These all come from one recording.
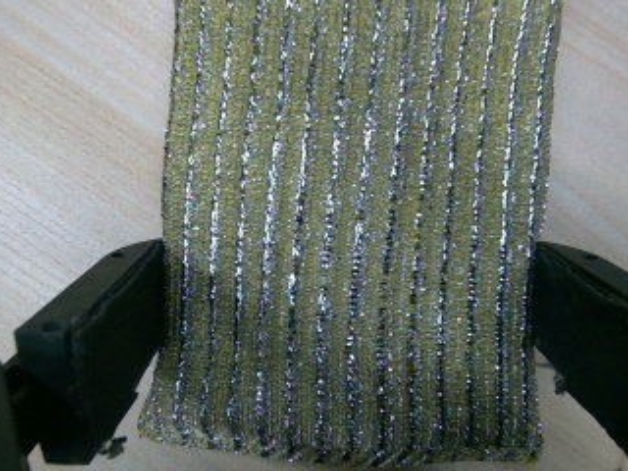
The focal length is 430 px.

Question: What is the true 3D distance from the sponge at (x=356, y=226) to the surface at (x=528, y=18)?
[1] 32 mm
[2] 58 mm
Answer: 2

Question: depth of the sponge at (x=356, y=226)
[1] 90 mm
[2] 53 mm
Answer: 1

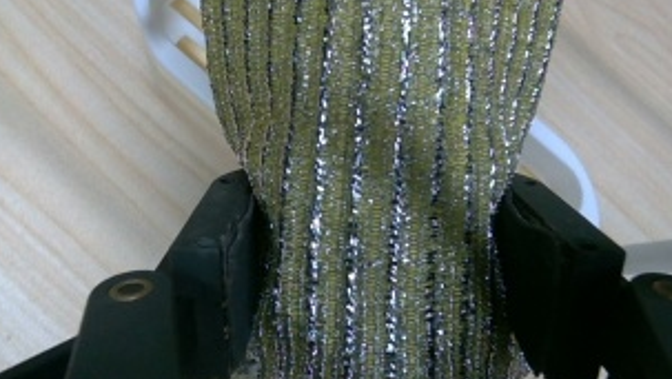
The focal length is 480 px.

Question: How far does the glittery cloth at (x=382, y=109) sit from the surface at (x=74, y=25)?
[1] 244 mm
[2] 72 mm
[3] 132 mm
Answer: 3

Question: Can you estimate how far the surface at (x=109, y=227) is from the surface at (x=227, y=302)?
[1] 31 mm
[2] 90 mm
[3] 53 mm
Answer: 2

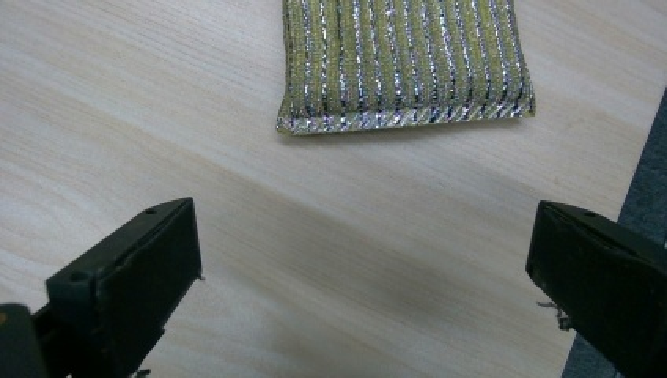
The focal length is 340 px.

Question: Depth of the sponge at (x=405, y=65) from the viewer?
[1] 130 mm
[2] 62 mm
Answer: 1

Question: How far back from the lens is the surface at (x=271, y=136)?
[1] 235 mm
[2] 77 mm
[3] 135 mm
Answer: 3

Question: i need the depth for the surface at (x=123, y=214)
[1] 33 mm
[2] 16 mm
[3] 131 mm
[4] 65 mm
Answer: 3

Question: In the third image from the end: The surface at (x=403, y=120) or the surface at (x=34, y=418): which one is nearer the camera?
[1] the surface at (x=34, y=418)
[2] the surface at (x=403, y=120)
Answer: 1

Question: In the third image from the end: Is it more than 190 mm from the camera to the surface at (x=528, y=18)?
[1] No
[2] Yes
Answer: 1

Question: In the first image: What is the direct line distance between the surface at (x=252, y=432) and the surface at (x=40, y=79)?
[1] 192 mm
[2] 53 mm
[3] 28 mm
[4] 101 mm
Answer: 4

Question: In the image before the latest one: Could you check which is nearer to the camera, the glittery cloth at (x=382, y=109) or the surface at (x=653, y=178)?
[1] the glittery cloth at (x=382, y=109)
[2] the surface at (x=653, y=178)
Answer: 1

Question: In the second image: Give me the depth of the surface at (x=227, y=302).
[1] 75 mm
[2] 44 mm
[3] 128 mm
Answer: 1

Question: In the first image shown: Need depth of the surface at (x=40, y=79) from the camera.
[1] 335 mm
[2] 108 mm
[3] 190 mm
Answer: 2

